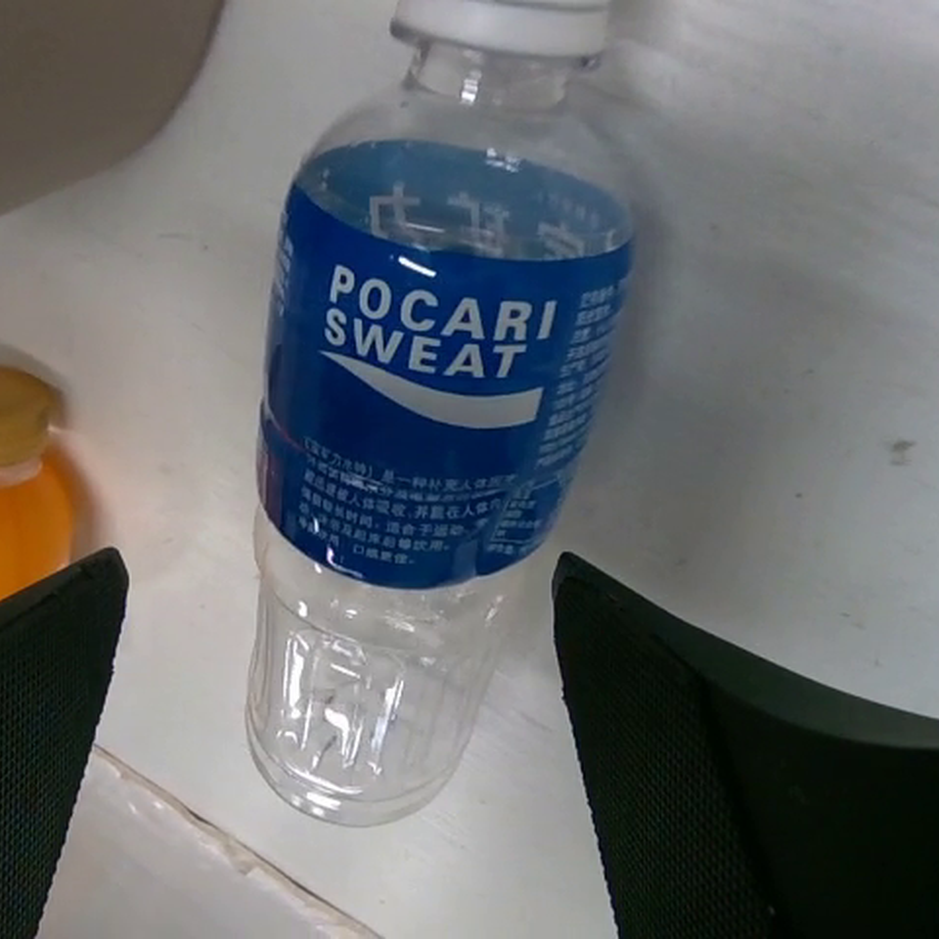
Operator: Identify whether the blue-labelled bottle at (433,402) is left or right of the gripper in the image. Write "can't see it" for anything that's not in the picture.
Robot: Going by the photo, right.
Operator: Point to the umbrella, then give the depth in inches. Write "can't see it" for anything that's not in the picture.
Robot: can't see it
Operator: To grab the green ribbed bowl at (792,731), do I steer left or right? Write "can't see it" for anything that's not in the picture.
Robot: can't see it
